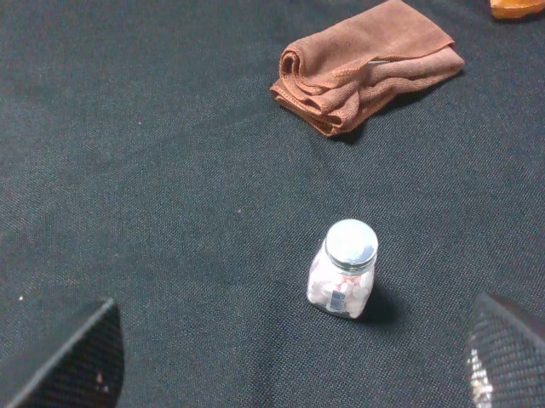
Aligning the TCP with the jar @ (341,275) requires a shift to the right.
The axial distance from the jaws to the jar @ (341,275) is 6.6 in.
